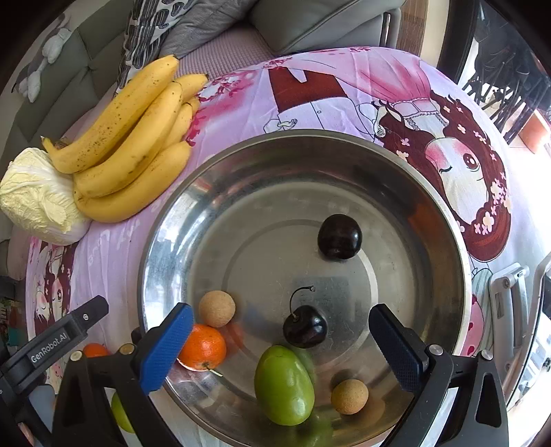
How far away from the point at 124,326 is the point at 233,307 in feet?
0.459

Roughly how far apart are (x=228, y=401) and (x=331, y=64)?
1.284 ft

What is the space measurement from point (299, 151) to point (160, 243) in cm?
12.8

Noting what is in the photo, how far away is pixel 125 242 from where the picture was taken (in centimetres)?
18.9

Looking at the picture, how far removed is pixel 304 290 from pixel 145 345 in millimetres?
108

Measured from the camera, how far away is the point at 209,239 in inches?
6.54

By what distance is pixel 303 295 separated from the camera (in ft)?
0.476

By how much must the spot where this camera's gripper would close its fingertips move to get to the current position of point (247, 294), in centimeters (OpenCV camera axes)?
(-2.5, 0.2, 2.3)

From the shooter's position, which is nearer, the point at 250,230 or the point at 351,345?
the point at 351,345

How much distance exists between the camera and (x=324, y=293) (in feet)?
0.468

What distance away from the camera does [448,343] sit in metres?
0.091

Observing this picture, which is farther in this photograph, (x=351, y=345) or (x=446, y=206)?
(x=351, y=345)

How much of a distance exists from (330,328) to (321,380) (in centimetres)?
4.1

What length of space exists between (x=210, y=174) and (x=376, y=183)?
12.4cm

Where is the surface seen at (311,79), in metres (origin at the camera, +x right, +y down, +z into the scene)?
(0.040, -0.201, 0.202)

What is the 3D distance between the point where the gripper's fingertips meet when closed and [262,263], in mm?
36

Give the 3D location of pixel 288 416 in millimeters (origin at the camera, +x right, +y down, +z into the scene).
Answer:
(5, 105, 95)

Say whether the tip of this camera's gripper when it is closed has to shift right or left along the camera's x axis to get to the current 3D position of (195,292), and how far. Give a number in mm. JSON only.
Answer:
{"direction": "left", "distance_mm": 69}

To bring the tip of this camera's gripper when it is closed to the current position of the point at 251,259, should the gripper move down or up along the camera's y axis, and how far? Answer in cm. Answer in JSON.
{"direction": "up", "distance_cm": 2.4}

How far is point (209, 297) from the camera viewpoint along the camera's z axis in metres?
0.136

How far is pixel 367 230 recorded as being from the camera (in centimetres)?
14.5

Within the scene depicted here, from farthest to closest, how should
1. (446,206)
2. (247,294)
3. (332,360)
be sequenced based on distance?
(247,294), (332,360), (446,206)

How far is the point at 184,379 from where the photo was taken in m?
0.123

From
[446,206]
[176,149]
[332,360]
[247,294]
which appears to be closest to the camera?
[446,206]

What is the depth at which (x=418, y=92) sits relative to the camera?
0.165 meters

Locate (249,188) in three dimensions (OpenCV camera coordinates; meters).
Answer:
(-0.024, -0.043, 0.166)

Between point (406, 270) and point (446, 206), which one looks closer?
point (446, 206)
